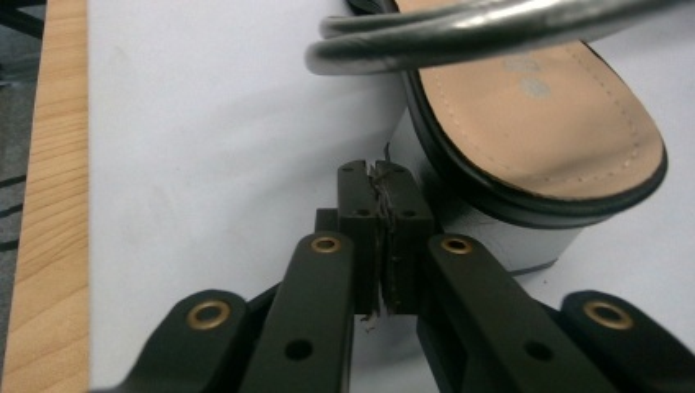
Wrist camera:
Find the distance between pixel (x=69, y=79) and the camera. No need to be exact.
Answer: approx. 18 centimeters
distance camera pixel (x=481, y=103)
No need to be exact.
Answer: approx. 8 centimeters
Which lies at the greater depth: pixel (x=600, y=123) or pixel (x=163, y=63)?
Answer: pixel (x=163, y=63)
Given 30 centimeters, is pixel (x=561, y=254) nearer the camera than that?
Answer: yes
Which one is closer to the lens, pixel (x=508, y=187) or pixel (x=413, y=356), in this image?
Answer: pixel (x=508, y=187)
